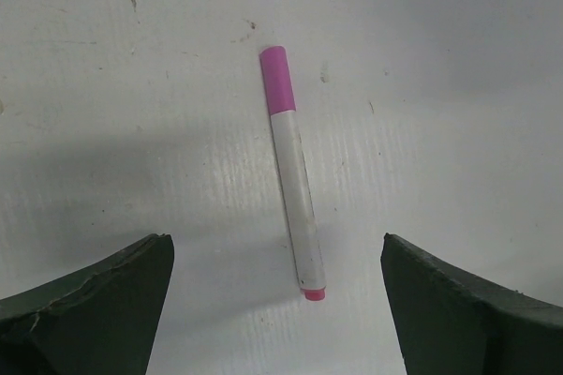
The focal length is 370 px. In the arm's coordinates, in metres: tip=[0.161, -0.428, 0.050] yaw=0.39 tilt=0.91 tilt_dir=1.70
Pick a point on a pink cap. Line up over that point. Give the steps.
Pink cap: pixel (273, 58)
Spot straight below the gripper: (255, 235)
Error right in the picture ≈ 0.006 m
Error up in the picture ≈ 0.084 m
Picture right, in the arm's axes = (cos(yaw), sin(yaw)) = (cos(0.39), sin(0.39)) = (0.925, 0.380)
Picture up, in the arm's axes = (-sin(yaw), cos(yaw)) = (-0.380, 0.925)
Move = error right × picture right + error up × picture up = 0.006 × (0.925, 0.380) + 0.084 × (-0.380, 0.925) = (-0.026, 0.080) m
New position = tip + move = (0.161, -0.428) + (-0.026, 0.080) = (0.135, -0.348) m
Distance to move = √((-0.026)² + 0.080²) = 0.084 m
Lined up before moving (within 0.02 m)? 0.084 ≥ 0.02, so no
